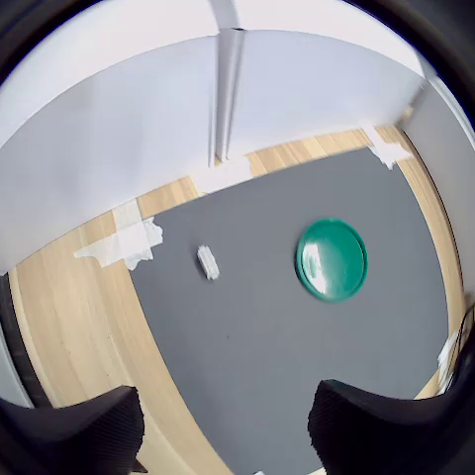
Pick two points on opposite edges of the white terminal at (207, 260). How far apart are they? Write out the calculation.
Real size ~ 3.3 cm
Endpoints: (200, 245), (216, 280)
Apparent size = sqrt((216 - 200)**2 + (280 - 245)**2) = 38 px
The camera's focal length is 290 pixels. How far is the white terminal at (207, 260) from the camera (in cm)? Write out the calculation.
Distance from the camera = focal length * real size / apparent size = 290 * 3.3 / 38 = 25.2 cm
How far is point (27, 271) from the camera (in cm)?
25.6
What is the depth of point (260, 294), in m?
0.262
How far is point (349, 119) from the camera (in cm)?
29.8
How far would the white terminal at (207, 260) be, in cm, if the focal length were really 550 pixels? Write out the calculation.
Distance from the camera = focal length * real size / apparent size = 550 * 3.3 / 38 = 47.8 cm
